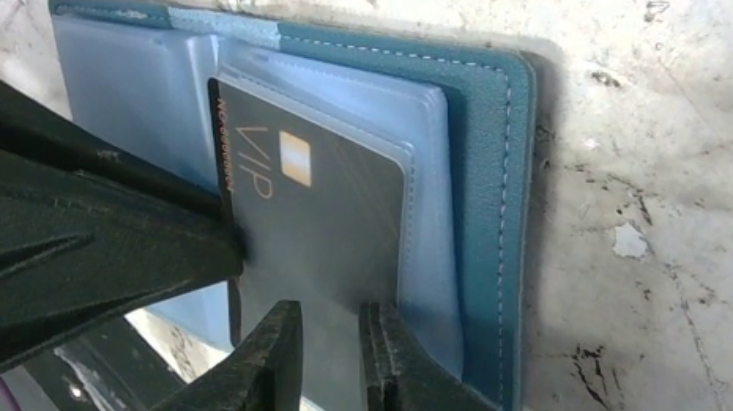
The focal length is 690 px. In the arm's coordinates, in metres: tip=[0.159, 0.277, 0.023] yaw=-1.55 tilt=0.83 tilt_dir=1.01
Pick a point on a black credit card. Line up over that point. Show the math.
Black credit card: pixel (312, 189)
Where the gripper would land: (357, 300)
Error right in the image ≈ -0.011 m
Error up in the image ≈ 0.024 m
Image right, in the arm's axes = (cos(yaw), sin(yaw)) = (cos(-1.55), sin(-1.55)) = (0.021, -1.000)
Image up, in the arm's axes = (-sin(yaw), cos(yaw)) = (1.000, 0.021)
Move = error right × image right + error up × image up = -0.011 × (0.021, -1.000) + 0.024 × (1.000, 0.021) = (0.024, 0.012) m
Target = tip + move = (0.159, 0.277) + (0.024, 0.012) = (0.183, 0.289) m
Length of the move = √(0.024² + 0.012²) = 0.027 m
Lined up to begin with (within 0.02 m)? 0.027 ≥ 0.02, so no
